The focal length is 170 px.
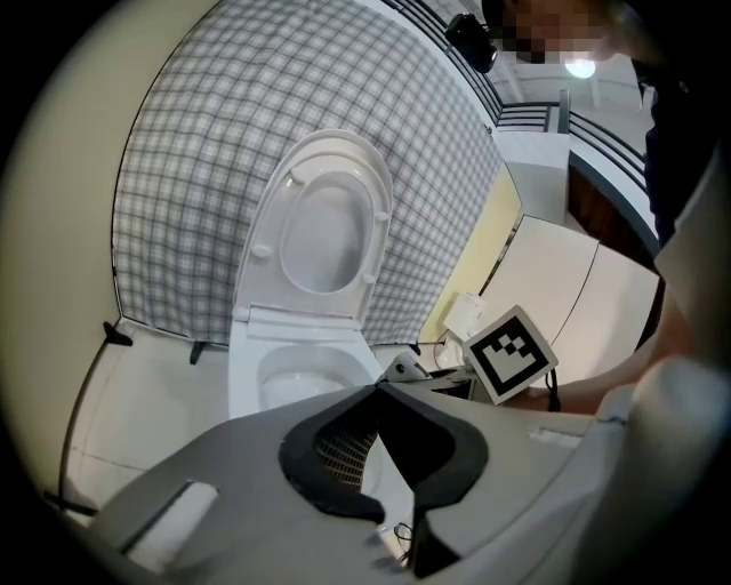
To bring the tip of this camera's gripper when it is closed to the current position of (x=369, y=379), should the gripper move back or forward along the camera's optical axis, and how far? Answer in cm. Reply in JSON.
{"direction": "forward", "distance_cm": 28.7}

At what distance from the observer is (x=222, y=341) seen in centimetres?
64.3

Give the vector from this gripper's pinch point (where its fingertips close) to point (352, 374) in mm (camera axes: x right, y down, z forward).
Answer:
(-48, 165, 333)

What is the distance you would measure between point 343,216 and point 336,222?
0.027 metres

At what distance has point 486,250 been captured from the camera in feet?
4.221

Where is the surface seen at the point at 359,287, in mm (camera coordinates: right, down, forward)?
(-24, -19, 509)

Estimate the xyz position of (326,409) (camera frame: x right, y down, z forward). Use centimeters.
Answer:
(-2.0, 5.6, 7.3)

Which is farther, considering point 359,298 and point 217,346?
point 217,346

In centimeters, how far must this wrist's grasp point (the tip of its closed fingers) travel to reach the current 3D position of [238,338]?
35.7

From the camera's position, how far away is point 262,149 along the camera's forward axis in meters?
0.411

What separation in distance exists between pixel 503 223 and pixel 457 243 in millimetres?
678

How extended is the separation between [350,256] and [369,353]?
294mm

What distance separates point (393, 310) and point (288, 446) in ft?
3.456

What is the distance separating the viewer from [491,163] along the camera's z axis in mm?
867

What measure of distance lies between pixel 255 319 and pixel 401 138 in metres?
0.841

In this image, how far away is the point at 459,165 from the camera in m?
0.762

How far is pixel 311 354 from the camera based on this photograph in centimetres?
43.4

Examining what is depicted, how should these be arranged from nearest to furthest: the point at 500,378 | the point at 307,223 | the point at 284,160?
the point at 500,378 < the point at 284,160 < the point at 307,223

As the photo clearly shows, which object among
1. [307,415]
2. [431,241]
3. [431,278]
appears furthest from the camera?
[431,278]

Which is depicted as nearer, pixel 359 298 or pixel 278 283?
pixel 278 283

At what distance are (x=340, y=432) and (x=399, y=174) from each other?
83.6cm

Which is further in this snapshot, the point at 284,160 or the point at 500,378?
the point at 284,160

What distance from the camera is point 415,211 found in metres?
0.788

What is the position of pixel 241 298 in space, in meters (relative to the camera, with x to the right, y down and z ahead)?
(-0.289, 0.011, 0.347)

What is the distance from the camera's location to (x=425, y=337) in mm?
1460

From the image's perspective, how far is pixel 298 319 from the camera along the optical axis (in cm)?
43.4

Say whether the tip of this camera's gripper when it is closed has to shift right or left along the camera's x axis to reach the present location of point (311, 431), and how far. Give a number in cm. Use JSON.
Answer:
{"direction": "left", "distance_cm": 2.9}
